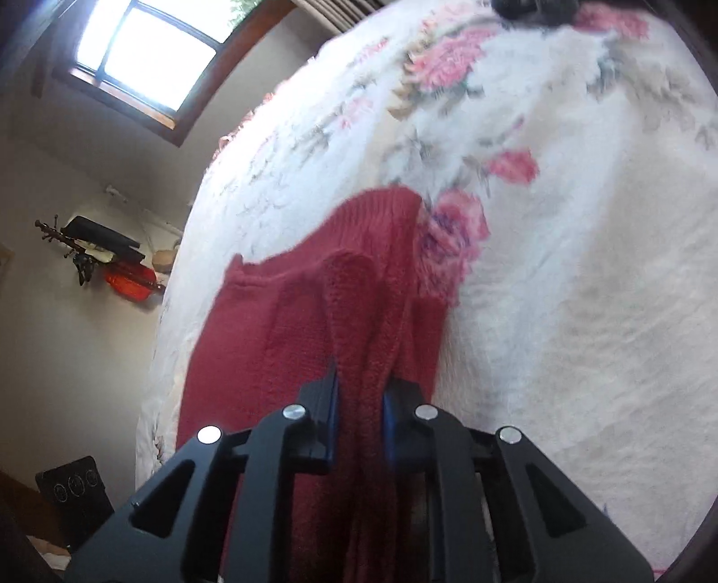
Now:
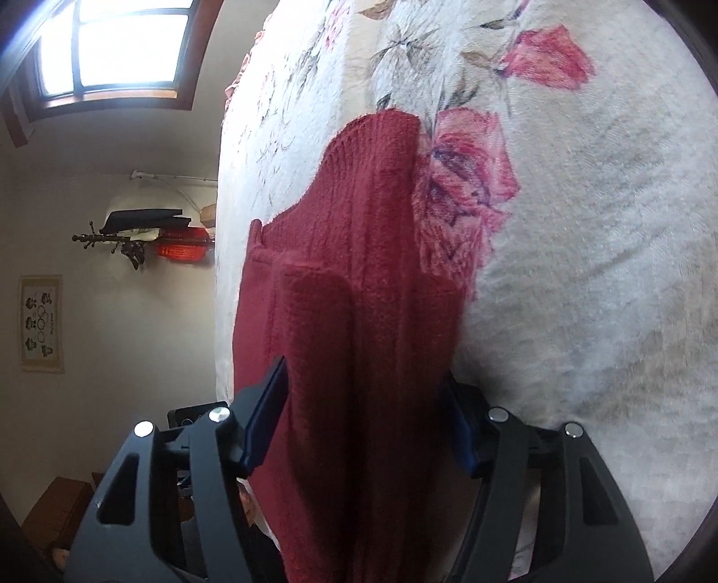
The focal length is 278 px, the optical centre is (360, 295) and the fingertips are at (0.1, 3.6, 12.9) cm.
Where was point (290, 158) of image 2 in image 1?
[283, 216]
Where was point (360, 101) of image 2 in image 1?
[371, 179]
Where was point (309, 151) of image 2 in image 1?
[308, 212]
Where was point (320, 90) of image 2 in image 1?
[328, 165]
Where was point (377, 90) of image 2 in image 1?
[389, 173]
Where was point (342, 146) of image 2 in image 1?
[352, 207]
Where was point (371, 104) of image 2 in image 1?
[381, 182]
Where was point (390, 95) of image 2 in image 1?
[400, 178]
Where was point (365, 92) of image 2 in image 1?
[378, 173]
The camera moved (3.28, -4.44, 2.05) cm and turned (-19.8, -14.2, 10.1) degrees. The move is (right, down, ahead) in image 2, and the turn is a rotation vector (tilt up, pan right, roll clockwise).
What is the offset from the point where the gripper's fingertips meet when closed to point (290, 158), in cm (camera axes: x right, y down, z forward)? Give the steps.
Same point in image 1: (283, 216)
Lens distortion: too large to triangulate
Estimated depth: about 27.2 cm
Right of the camera: about -7.8 cm
Down from the camera: about -15.2 cm
From the fingertips = (right, down, depth) - fingertips = (-7.8, -15.2, 27.2) - (0.1, 3.6, 12.9) = (-7.9, -18.8, 14.3) cm
Between the fingers? no
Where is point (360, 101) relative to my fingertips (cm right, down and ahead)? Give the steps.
Same point in image 1: (371, 179)
Lens distortion: too large to triangulate
Estimated depth: about 14.0 cm
Right of the camera: about 0.0 cm
Down from the camera: about -12.0 cm
From the fingertips = (right, down, depth) - fingertips = (0.0, -12.0, 14.0) - (0.1, 3.6, 12.9) = (-0.1, -15.6, 1.1) cm
Between the fingers? no
